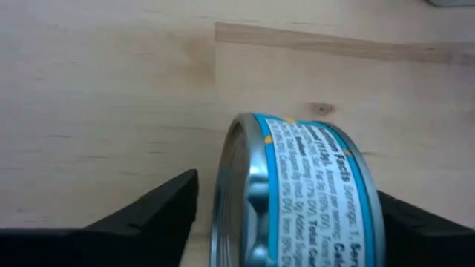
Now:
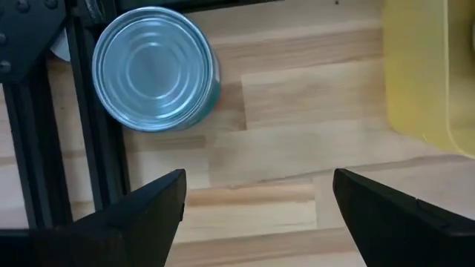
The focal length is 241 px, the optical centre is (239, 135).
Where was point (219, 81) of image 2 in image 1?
out of view
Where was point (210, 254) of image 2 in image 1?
out of view
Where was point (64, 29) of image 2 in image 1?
out of view
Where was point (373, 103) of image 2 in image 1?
out of view
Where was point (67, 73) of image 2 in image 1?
out of view
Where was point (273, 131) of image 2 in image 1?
out of view
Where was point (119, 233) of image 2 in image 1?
on the gripper
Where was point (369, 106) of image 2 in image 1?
out of view
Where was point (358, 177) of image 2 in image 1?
on the gripper
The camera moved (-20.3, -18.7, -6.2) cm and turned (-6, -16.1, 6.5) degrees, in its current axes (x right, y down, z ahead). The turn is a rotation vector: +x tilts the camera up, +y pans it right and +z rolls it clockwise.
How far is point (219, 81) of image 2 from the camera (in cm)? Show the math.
Match in image 1: out of view, so can't triangulate
Estimated depth ≈ 18.0 cm
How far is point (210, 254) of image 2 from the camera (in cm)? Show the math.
Match in image 1: out of view, so can't triangulate
Estimated depth ≈ 19.9 cm
